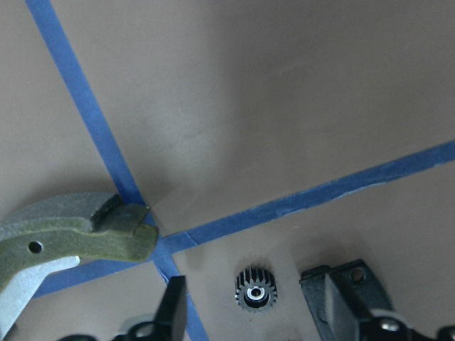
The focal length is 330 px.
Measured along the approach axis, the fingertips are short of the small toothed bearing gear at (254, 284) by 0.011 m.
